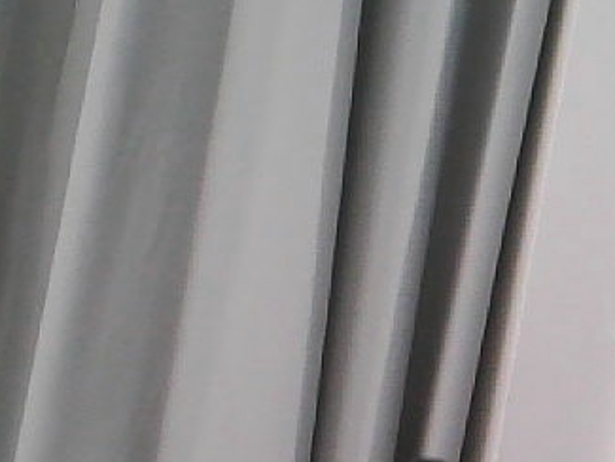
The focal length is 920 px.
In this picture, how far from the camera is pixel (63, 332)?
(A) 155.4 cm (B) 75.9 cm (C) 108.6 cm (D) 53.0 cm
(B) 75.9 cm
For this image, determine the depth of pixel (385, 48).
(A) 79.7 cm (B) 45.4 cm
(A) 79.7 cm
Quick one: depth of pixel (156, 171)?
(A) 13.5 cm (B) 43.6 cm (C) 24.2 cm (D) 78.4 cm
(D) 78.4 cm
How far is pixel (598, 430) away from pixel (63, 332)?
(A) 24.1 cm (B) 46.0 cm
(B) 46.0 cm
